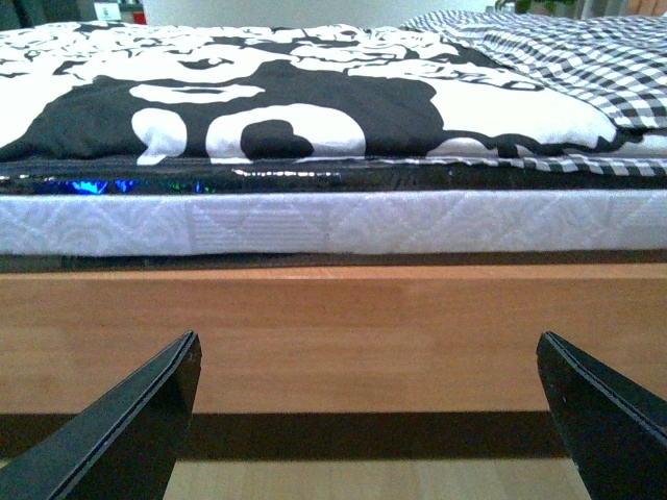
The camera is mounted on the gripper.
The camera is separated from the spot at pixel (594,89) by 37.9 centimetres.
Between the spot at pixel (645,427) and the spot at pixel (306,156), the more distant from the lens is the spot at pixel (306,156).
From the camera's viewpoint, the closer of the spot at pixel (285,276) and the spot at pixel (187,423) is the spot at pixel (187,423).
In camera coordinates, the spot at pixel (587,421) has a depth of 8.2 centimetres.
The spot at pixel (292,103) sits 34.6 centimetres from the camera.
